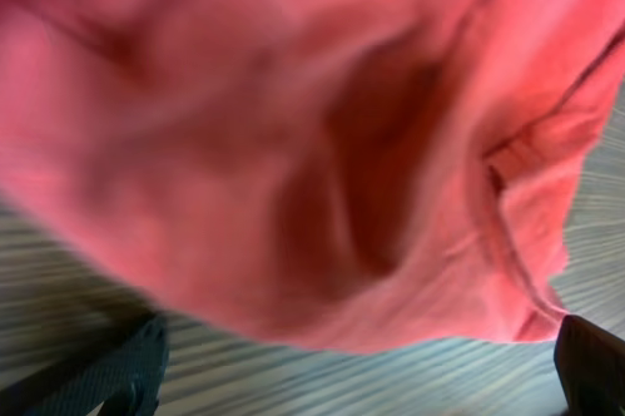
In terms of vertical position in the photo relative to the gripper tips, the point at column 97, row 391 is further down.
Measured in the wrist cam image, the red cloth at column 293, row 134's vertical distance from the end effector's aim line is 4 centimetres up.
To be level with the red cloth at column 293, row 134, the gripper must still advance 2 centimetres.
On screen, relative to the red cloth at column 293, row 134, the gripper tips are lower.
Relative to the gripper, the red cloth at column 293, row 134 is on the left.
